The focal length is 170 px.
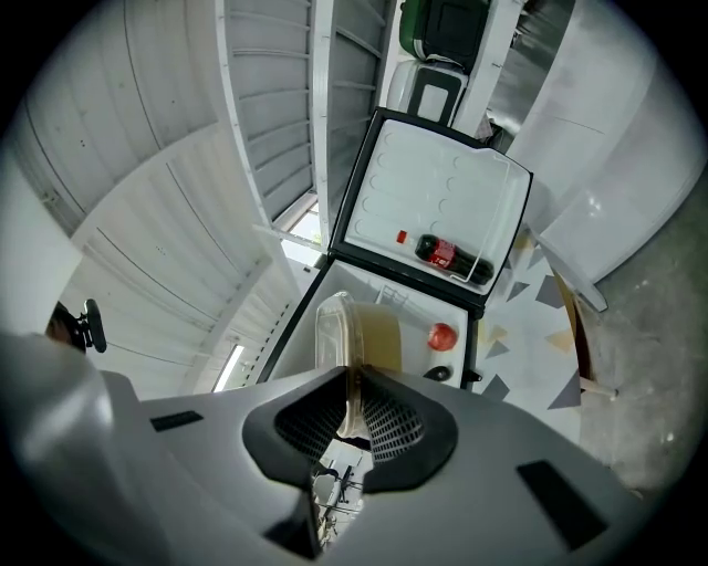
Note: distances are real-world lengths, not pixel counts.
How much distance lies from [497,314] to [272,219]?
1.183 m

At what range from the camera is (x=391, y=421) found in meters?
0.075

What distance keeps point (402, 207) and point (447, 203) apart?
0.106 m

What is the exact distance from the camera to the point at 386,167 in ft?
1.135

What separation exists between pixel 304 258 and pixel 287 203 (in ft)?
12.975

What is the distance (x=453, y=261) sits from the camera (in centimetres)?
32.8

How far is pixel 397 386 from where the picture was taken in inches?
3.17

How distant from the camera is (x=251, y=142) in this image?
553mm

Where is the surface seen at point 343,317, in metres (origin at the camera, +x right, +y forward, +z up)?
(-0.009, 0.113, -0.023)

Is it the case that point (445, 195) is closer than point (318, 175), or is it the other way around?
point (445, 195)

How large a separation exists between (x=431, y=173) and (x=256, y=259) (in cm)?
255.6

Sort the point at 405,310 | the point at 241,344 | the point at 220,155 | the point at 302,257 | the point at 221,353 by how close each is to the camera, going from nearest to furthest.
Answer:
the point at 405,310 → the point at 220,155 → the point at 221,353 → the point at 241,344 → the point at 302,257

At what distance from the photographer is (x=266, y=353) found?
3.364 metres

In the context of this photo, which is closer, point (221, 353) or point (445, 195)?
point (445, 195)

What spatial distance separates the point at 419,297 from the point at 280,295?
3.402 m

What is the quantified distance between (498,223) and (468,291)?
0.182 meters

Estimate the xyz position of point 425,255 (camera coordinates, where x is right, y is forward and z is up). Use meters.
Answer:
(0.149, 0.344, 0.061)

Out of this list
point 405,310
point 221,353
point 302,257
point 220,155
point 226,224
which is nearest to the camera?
point 405,310

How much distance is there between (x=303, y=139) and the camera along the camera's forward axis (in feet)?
2.857

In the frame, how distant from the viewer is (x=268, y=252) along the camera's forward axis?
225.4 cm

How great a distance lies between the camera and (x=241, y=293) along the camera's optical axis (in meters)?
2.089

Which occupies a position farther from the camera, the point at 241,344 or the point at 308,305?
the point at 241,344

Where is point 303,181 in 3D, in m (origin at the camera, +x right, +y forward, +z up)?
(-0.388, 1.095, 0.758)
